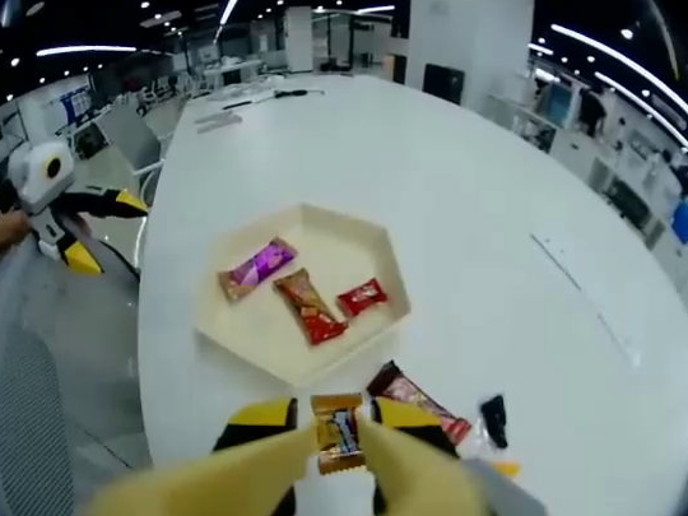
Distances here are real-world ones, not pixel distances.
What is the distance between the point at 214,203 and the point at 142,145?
1.200 meters

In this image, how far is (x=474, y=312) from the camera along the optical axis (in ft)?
0.871

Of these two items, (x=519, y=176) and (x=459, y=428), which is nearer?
(x=459, y=428)

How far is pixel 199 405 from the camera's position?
18.5cm

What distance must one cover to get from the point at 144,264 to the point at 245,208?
0.173 m

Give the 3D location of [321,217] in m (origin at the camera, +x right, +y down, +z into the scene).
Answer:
(-0.027, -0.050, 0.324)

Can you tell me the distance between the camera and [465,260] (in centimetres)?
32.0

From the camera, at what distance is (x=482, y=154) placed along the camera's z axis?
0.592 meters

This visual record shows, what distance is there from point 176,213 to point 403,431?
44.4 cm

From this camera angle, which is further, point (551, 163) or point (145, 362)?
point (551, 163)

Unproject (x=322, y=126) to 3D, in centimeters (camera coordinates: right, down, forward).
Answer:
(-5.2, -34.7, 64.4)

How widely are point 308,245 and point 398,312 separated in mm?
139

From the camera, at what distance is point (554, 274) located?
0.311 m

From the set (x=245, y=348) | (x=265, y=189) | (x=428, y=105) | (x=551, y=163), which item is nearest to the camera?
(x=245, y=348)

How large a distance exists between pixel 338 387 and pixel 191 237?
283 mm

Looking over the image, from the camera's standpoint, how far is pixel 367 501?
0.458ft

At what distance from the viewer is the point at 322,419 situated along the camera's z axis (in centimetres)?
10.8

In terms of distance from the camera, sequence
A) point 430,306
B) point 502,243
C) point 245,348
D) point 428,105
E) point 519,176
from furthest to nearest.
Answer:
point 428,105
point 519,176
point 502,243
point 430,306
point 245,348

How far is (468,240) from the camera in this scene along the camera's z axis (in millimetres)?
348

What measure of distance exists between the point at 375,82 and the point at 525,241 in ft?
4.497

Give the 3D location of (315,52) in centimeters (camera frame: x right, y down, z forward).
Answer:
(-60.1, -482.8, 487.8)

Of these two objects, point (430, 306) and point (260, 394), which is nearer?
point (260, 394)

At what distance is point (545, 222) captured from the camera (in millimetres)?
404
